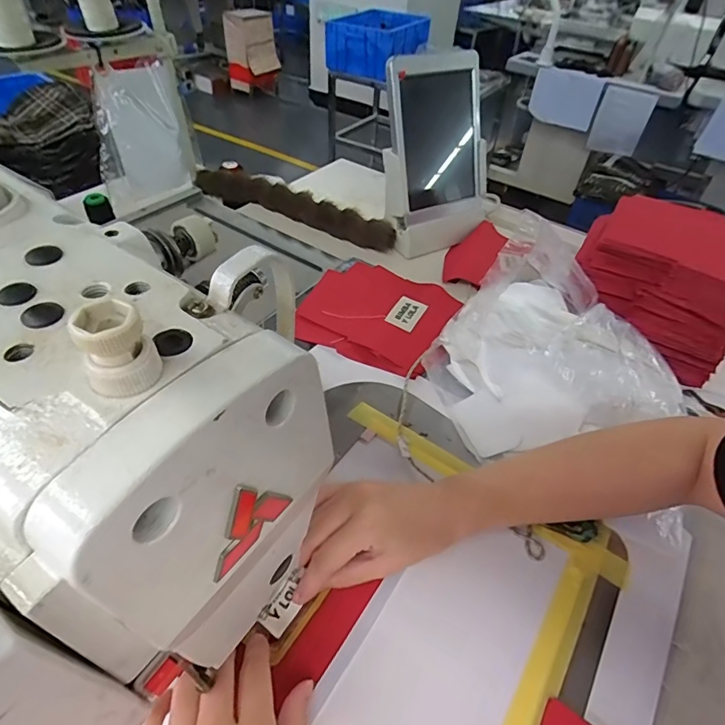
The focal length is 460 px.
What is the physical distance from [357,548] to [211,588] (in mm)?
159

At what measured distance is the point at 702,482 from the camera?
1.139 ft

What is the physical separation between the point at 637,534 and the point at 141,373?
1.360 ft

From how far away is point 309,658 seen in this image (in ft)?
1.003

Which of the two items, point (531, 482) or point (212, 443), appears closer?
point (212, 443)

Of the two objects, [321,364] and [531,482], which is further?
[321,364]

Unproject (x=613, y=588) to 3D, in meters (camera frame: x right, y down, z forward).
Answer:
(0.194, 0.175, 0.356)

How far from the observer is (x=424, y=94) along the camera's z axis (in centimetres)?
63.0

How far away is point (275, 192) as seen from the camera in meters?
0.742

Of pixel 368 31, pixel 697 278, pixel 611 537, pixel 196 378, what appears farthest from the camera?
pixel 368 31

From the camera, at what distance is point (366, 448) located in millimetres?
428

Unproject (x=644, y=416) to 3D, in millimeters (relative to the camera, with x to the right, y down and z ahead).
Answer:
(257, 49, 421)

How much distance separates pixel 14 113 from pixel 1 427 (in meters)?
1.601

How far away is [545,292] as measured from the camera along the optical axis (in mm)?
524

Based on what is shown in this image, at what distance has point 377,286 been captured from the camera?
0.593 m

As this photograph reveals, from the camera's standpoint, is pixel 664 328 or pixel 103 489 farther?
pixel 664 328

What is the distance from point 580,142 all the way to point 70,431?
289.1 cm

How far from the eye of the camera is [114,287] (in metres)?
0.163

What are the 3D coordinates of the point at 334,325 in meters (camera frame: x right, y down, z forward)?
(-0.033, -0.044, 0.541)

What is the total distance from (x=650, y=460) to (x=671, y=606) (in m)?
0.123

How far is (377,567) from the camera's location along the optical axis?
0.324m

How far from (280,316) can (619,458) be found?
284 mm

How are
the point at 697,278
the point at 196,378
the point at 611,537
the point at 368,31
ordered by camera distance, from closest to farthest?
the point at 196,378, the point at 611,537, the point at 697,278, the point at 368,31
